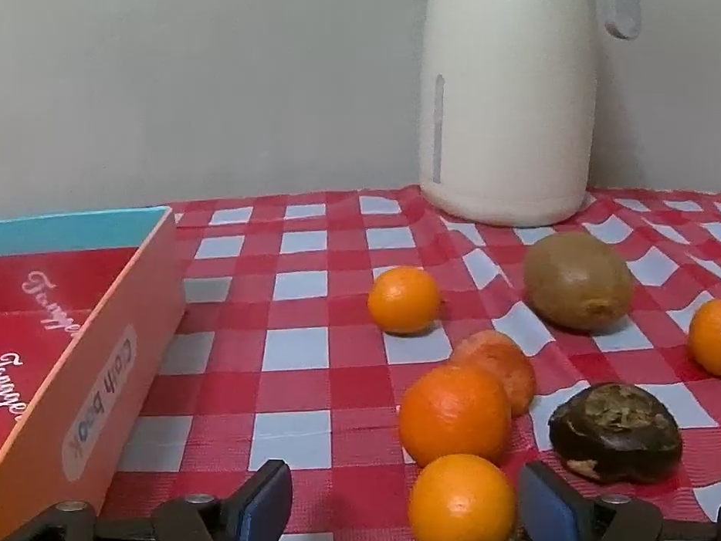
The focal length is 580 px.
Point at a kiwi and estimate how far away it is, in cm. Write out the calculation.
Pixel: (577, 280)
Edge pixels: (522, 266), (634, 295)
Apparent size = sqrt((634 - 522)**2 + (295 - 266)**2) = 116 px
True size ~ 5.5 cm
Depth = focal length * true size / apparent size = 580 * 5.5 / 116 = 27.5 cm
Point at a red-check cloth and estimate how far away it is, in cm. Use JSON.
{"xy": [320, 410], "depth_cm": 22.2}
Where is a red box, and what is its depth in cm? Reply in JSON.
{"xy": [112, 371], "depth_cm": 18.4}
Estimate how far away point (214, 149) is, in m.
0.46
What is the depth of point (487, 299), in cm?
29.6
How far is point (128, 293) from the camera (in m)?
0.20
